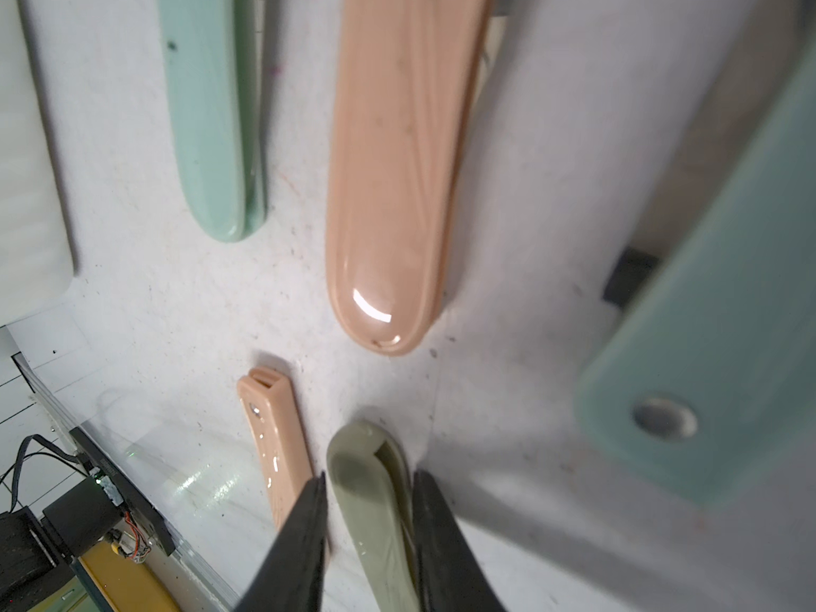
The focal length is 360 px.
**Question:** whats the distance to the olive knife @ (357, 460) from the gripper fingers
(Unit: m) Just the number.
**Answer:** 0.012

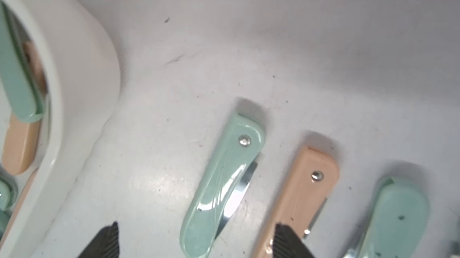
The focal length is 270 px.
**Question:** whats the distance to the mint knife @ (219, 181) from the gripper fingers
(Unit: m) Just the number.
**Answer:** 0.062

